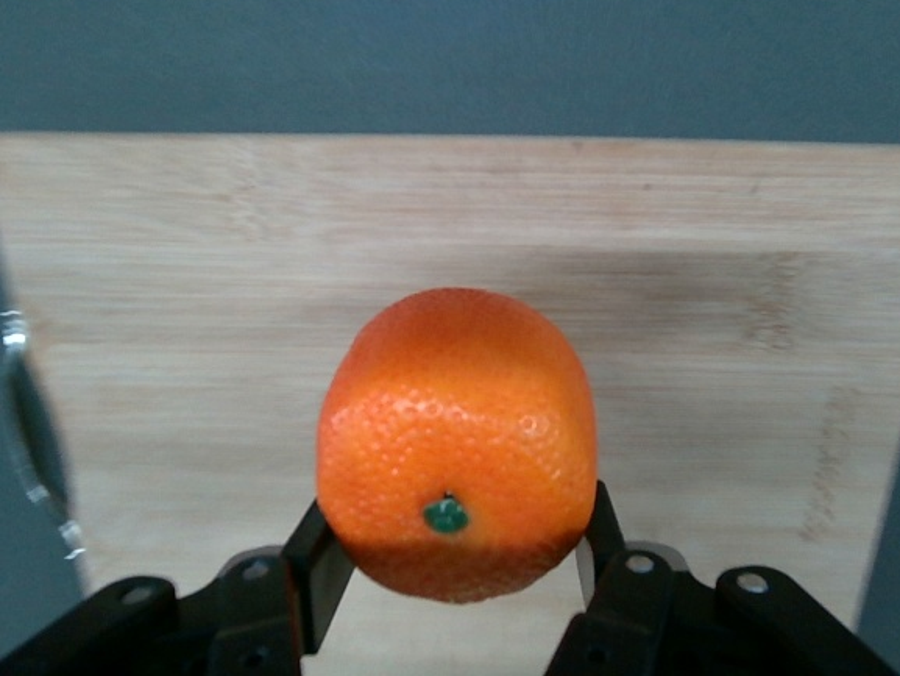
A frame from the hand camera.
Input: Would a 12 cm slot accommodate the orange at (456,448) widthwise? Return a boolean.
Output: true
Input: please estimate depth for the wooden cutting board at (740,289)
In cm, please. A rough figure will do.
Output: 21
